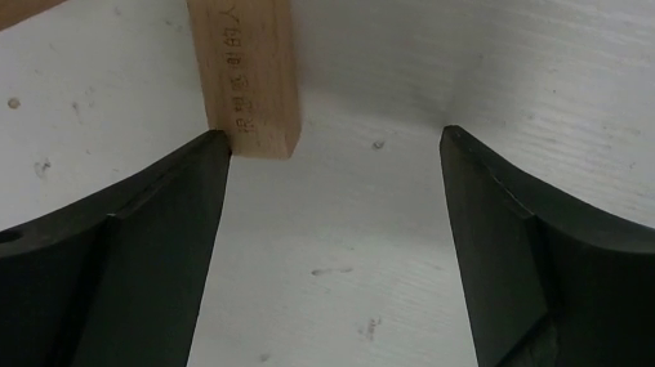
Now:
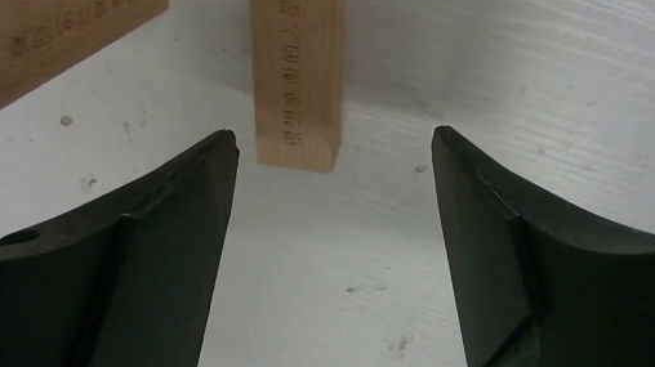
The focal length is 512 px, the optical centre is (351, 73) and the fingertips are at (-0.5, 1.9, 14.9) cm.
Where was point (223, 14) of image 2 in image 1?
out of view
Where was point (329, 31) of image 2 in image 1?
[270, 10]
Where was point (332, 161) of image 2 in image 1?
[289, 148]
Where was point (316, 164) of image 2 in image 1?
[272, 151]
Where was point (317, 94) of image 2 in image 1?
[264, 79]
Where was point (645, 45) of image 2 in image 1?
[606, 7]
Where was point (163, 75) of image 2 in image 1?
[107, 53]
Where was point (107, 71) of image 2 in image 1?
[50, 49]
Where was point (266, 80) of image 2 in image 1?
[210, 65]
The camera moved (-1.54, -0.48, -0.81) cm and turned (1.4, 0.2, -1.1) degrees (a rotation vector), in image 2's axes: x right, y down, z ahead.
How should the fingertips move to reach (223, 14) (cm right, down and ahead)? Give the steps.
In image 1: out of view, so can't triangulate
Depth ≈ 15.6 cm
Right of the camera = (x - centre x) · depth / focal length = (223 - 351) · 15.6 / 512 = -3.9 cm
Down from the camera = (y - centre y) · depth / focal length = (14 - 73) · 15.6 / 512 = -1.8 cm
From the fingertips = (right, down, depth) - fingertips = (-3.9, -1.8, 15.6) - (-0.5, 1.9, 14.9) = (-3.4, -3.7, 0.7) cm
Between the fingers? no
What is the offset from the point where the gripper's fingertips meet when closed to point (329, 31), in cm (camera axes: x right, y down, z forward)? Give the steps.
In image 1: (270, 10)
Lens distortion: small
Without the rotation = (270, 10) rotated by (-1.4, -0.2, 1.1) degrees = (269, 21)
Parallax in x = 269 - 329 = -60 px
Pixels from centre = 269 - 351 = -82 px
Depth = (focal length · move right - pixels from centre · move ahead) / parallax = (512 · (-1.54) - (-82) · (-0.81)) / (-60) = (-788.48 - 66.42) / (-60) = -854.9 / (-60) = 14.2 cm
Right of the camera = (x - centre x) · depth / focal length = (329 - 351) · 14.2 / 512 = -0.6 cm
Down from the camera = (y - centre y) · depth / focal length = (31 - 73) · 14.2 / 512 = -1.2 cm
From the fingertips = (right, down, depth) - fingertips = (-0.6, -1.2, 14.2) - (-0.5, 1.9, 14.9) = (-0.1, -3.1, -0.7) cm
Between the fingers? no
